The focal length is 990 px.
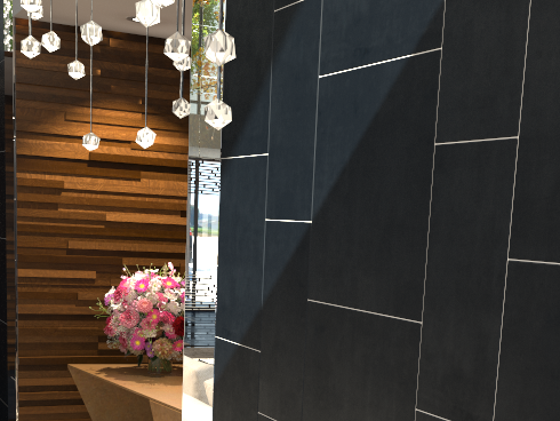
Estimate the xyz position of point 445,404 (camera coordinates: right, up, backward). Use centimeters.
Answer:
(34, -39, -199)

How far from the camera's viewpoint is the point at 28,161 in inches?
253

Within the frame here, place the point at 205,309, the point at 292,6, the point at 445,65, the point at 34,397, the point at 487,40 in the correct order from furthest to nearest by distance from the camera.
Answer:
the point at 34,397, the point at 205,309, the point at 292,6, the point at 445,65, the point at 487,40

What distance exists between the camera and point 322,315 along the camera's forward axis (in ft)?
8.26

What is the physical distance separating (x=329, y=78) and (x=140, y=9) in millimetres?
726

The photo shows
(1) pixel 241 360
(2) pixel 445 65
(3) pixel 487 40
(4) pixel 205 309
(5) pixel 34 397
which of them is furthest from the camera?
(5) pixel 34 397

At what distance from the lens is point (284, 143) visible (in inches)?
110

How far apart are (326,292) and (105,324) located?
4335 millimetres

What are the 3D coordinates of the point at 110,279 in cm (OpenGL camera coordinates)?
(-112, -46, -662)

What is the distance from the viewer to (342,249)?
2.44 meters

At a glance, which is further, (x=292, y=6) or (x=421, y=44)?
(x=292, y=6)

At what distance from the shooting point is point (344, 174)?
96.6 inches

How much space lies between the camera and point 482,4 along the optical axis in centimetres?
199

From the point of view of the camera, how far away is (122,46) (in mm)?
6670

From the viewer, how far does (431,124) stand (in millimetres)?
2120

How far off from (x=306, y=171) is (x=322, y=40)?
32 centimetres

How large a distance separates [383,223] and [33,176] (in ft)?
14.9

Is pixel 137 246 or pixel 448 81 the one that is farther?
pixel 137 246

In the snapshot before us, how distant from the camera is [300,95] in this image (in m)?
2.70

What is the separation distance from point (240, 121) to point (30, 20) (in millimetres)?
987

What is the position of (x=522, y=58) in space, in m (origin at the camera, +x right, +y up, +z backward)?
(0.44, 0.27, -1.86)

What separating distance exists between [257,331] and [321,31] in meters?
0.85

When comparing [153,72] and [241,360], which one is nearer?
[241,360]
